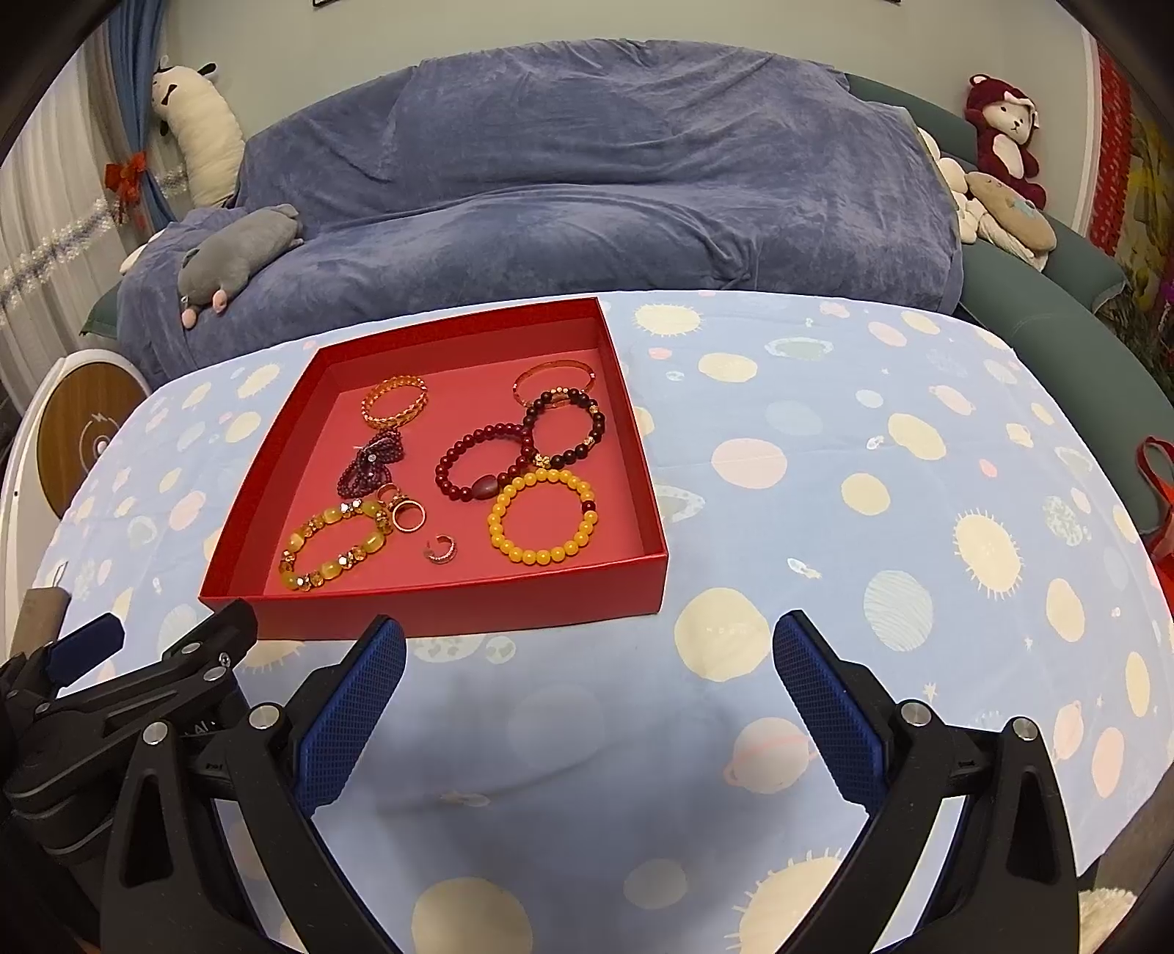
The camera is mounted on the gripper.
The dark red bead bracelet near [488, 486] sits 26.3 centimeters from the camera.
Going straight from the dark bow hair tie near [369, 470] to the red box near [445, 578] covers 10.6 centimeters.
